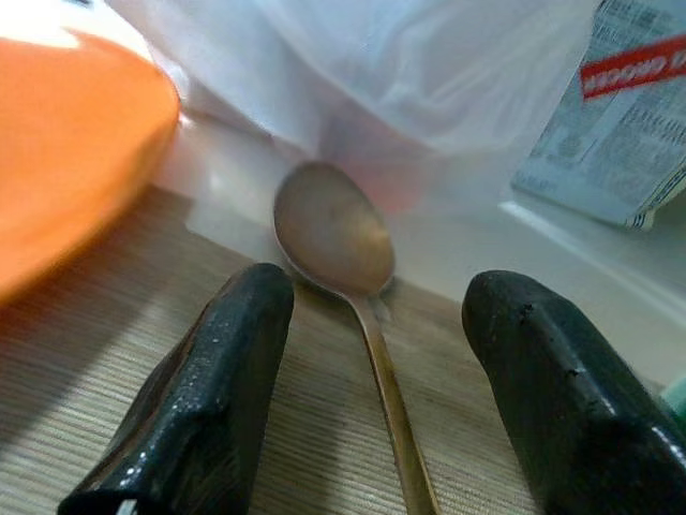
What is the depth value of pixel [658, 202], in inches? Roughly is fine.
9 inches
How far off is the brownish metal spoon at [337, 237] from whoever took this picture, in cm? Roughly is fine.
14 centimeters
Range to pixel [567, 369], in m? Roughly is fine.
0.06 meters
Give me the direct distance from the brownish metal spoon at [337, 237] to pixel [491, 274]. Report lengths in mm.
60 millimeters
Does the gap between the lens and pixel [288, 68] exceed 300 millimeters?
No
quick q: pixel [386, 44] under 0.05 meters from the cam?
No
